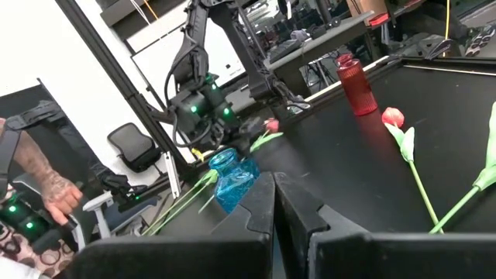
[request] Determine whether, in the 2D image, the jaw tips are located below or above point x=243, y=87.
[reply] In the 2D image, the jaw tips are below point x=243, y=87.
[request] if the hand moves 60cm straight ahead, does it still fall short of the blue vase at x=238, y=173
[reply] no
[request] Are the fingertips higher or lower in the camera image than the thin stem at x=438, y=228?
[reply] The fingertips are higher in the camera image.
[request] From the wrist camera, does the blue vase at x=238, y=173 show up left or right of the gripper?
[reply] I'm going with left.
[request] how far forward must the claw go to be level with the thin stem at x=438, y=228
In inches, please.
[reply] I'd say 4.1in.
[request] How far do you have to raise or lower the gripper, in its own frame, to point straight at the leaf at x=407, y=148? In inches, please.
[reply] You'd move 3.3in down.
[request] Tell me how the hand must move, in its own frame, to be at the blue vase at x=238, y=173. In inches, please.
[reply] You'd move 1.3in left, 4.9in down and 9.6in forward.
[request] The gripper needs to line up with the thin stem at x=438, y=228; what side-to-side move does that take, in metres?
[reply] 0.171m right, roughly.
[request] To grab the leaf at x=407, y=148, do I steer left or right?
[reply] Right, no doubt.
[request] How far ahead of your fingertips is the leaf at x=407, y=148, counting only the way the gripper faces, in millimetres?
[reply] Around 243mm forward.
